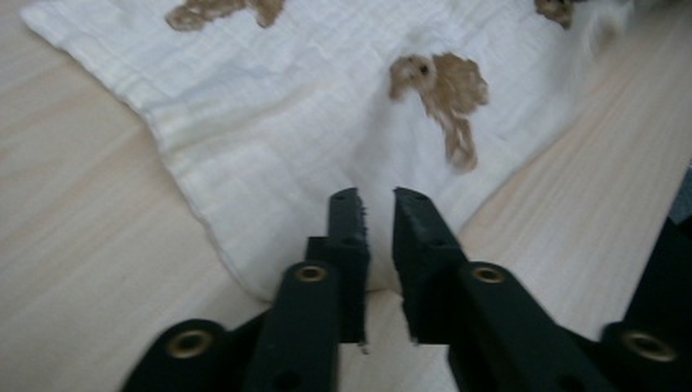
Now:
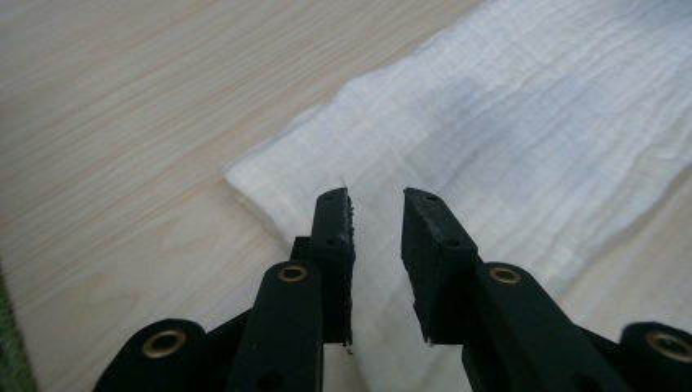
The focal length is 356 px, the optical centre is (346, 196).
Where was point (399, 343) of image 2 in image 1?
[244, 238]
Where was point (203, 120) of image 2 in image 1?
[40, 50]
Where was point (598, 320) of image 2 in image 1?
hidden
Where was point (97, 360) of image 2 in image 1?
out of view
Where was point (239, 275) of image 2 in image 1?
[86, 195]
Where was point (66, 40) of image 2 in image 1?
out of view
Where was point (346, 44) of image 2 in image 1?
out of view
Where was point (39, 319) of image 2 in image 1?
out of view
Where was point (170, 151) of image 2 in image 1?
out of view
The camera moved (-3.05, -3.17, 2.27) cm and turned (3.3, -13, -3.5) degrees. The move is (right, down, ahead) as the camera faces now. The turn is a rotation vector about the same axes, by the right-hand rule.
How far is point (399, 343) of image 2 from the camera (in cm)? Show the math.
In image 1: (244, 238)
Lens distortion: small
Without the rotation = (244, 238) rotated by (-3.3, 13, 3.5) degrees = (324, 253)
Parallax in y = 253 − 343 = -90 px
Pixels from centre = 253 − 196 = 57 px
Depth = (focal length × move down − pixels from centre × move ahead) ÷ parallax = (356 × (-3.17) − 57 × 2.27) ÷ (-90) = (-1128.52 − 129.39) ÷ (-90) = -1257.91 ÷ (-90) = 14.0 cm
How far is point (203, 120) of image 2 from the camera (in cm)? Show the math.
In image 1: (40, 50)
Lens distortion: small
Without the rotation = (40, 50) rotated by (-3.3, 13, 3.5) degrees = (171, 79)
Parallax in y = 79 − 120 = -41 px
Pixels from centre = 79 − 196 = -117 px
Depth = (focal length × move down − pixels from centre × move ahead) ÷ parallax = (356 × (-3.17) − (-117) × 2.27) ÷ (-41) = (-1128.52 − (-265.59)) ÷ (-41) = -862.93 ÷ (-41) = 21.0 cm
